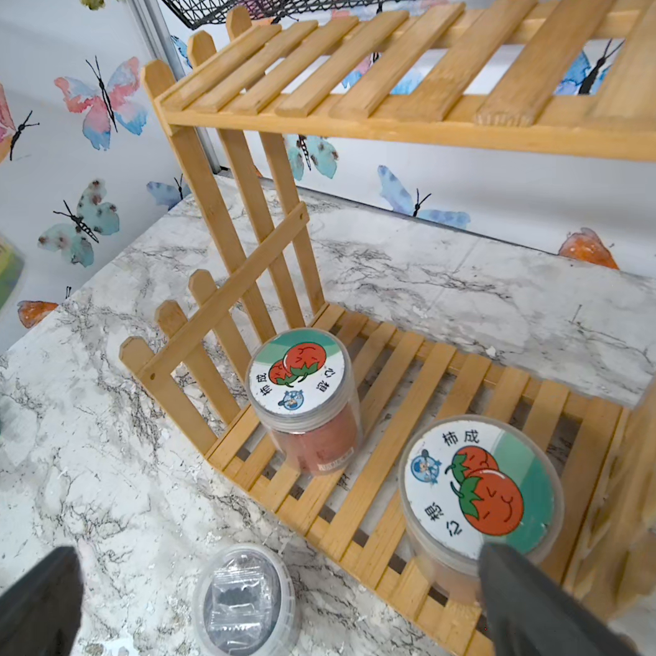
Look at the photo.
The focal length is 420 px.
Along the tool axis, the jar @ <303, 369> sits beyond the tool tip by 21.3 cm.
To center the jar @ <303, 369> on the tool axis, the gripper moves 2.3 cm right and 7.7 cm down.
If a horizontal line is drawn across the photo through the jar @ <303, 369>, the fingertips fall below it.
